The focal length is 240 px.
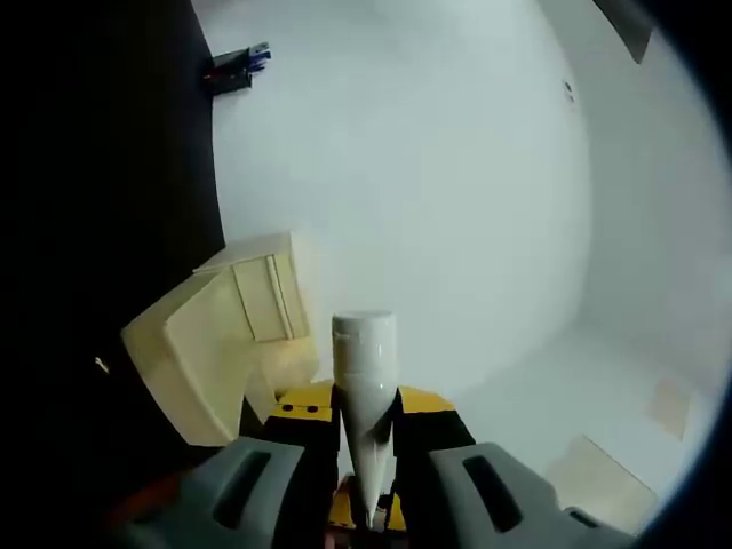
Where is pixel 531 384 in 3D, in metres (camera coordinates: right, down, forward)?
(0.709, 0.485, 0.810)

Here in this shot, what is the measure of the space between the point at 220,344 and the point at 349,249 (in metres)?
0.388

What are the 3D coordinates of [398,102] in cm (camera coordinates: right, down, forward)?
(6.9, -41.9, 47.8)

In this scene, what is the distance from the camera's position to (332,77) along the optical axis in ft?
1.354

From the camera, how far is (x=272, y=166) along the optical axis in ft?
1.448

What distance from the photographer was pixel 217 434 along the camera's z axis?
0.135m

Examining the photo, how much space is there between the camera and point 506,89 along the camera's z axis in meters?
0.555

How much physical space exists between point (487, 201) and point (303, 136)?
1.757 ft

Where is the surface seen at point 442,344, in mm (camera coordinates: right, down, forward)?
(233, 227, 737)

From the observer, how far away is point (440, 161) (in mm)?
557

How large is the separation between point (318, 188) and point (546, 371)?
1.194 metres

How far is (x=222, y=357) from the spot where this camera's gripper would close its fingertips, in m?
0.157

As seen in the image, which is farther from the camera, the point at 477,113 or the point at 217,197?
the point at 477,113

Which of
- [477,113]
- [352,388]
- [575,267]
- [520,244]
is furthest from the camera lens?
[575,267]

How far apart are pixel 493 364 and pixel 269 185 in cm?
103.0

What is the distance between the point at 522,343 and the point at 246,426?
1105mm

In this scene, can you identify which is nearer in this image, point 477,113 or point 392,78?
point 392,78

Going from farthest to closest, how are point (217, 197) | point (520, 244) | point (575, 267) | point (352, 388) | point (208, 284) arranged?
1. point (575, 267)
2. point (520, 244)
3. point (217, 197)
4. point (208, 284)
5. point (352, 388)

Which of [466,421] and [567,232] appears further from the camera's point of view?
[567,232]

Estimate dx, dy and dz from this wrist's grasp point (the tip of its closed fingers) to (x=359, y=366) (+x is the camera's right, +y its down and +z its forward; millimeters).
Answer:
(-1, -15, -35)

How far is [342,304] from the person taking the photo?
58.3 centimetres

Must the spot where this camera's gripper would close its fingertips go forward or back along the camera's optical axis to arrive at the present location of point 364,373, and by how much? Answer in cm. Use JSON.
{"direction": "back", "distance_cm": 3.5}

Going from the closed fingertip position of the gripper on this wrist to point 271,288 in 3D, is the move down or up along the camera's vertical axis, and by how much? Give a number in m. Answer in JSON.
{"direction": "up", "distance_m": 0.031}

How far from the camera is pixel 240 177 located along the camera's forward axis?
427 mm

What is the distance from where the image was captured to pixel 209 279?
222 millimetres

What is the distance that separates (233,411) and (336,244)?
41.7 centimetres

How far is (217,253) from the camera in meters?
0.388
